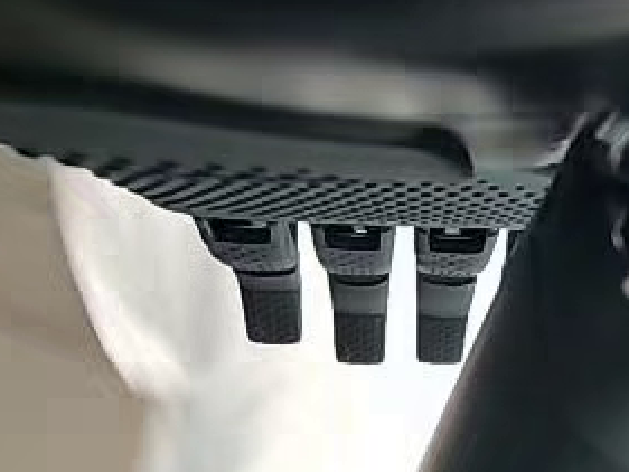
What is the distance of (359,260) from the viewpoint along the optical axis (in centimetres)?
17.0

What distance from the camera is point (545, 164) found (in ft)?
0.238

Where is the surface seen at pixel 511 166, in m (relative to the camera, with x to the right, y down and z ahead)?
(0.021, -0.007, 0.072)

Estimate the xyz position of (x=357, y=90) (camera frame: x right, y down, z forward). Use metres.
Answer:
(0.004, -0.013, 0.065)

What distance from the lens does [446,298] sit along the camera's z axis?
0.173 metres

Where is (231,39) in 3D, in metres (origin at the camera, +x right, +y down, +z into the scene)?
(-0.006, -0.016, 0.062)

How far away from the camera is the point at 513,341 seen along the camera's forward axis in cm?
5.9

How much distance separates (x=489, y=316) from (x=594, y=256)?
0.040ft

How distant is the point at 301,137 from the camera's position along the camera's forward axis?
0.072 m

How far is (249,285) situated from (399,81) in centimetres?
12.1

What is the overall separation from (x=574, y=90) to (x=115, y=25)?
0.039 meters

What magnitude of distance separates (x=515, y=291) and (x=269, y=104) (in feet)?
0.095

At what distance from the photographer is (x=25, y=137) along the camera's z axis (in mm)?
75

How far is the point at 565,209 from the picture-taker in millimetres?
60

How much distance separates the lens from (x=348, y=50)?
2.39 inches

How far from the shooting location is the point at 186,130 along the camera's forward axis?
73mm

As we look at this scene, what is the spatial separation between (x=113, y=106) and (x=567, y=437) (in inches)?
2.01
